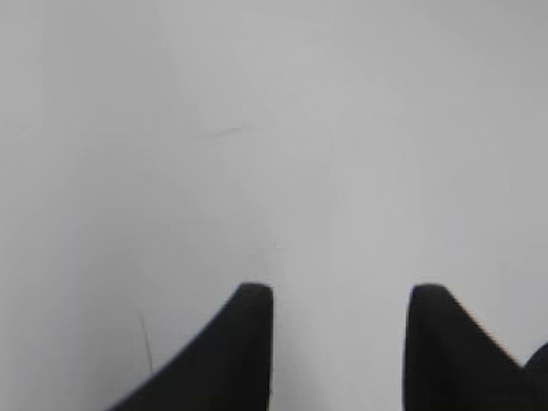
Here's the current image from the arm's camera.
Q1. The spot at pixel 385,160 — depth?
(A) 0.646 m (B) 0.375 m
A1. B

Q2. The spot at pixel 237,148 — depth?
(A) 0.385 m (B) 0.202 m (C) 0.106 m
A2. A

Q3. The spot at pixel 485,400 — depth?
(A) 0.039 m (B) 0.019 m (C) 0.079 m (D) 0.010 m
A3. C

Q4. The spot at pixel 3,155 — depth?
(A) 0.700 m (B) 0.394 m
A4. B

